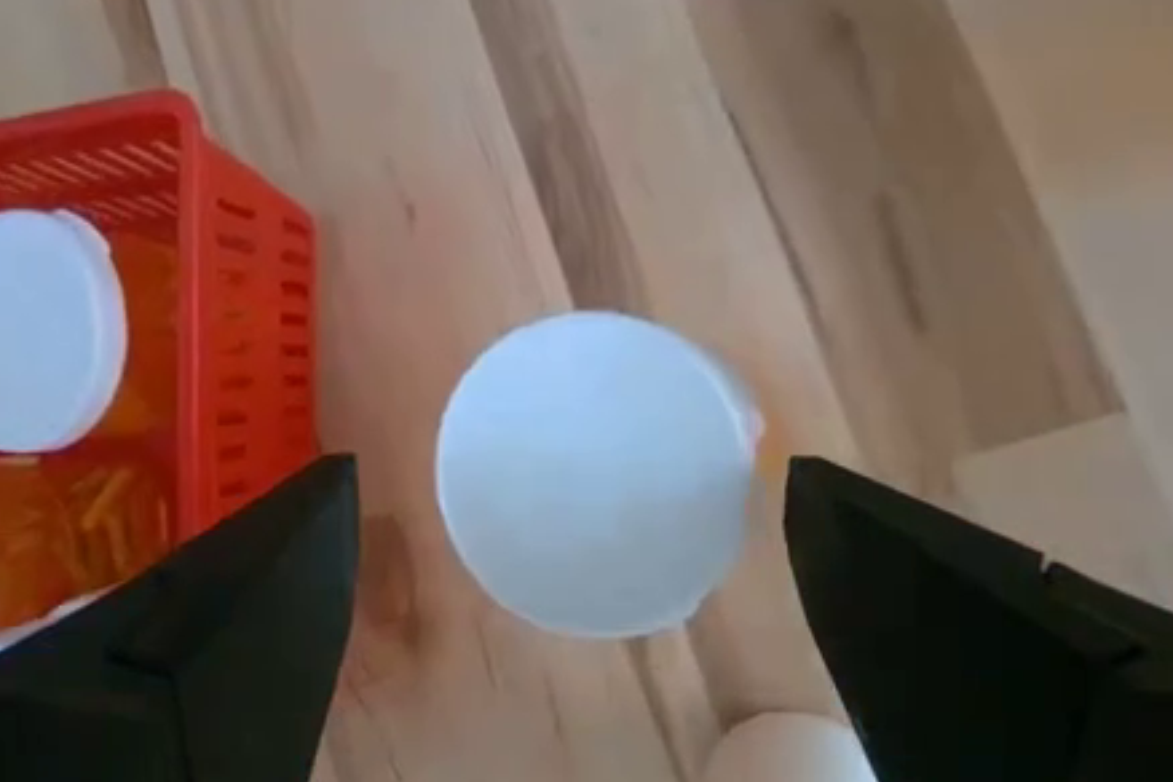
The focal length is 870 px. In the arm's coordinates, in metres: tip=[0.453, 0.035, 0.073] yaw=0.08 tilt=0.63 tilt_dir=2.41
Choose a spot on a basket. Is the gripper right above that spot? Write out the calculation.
Basket: at (116, 162)
Going straight down, the gripper lands at: (605, 484)
Offset right in the picture ~ -0.113 m
Offset up in the picture ~ 0.061 m
Picture right, in the arm's axes = (cos(yaw), sin(yaw)) = (cos(0.08), sin(0.08)) = (0.997, 0.080)
Picture up, in the arm's axes = (-sin(yaw), cos(yaw)) = (-0.080, 0.997)
Move = offset right * picture right + offset up * picture up = -0.113 * (0.997, 0.080) + 0.061 * (-0.080, 0.997) = (-0.118, 0.052) m
Goal = tip + move = (0.453, 0.035) + (-0.118, 0.052) = (0.335, 0.087) m
Length of the move = sqrt((-0.118)**2 + 0.052**2) = 0.129 m
Lined up (within 0.02 m)? 0.129 >= 0.02, so no
